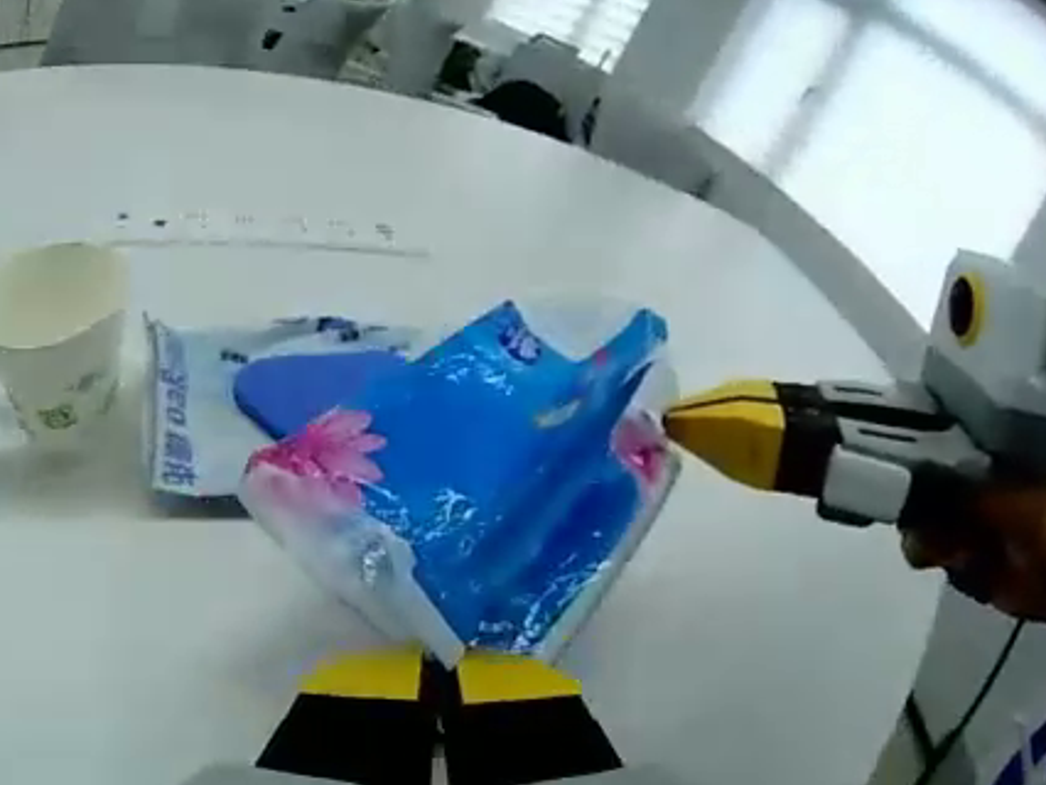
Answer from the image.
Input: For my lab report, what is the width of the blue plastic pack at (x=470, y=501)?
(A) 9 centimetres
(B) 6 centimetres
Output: (A) 9 centimetres
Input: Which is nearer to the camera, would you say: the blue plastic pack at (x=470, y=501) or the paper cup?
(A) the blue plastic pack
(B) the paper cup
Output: (A) the blue plastic pack
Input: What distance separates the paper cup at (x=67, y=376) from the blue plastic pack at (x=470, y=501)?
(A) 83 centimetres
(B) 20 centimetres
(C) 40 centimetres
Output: (B) 20 centimetres
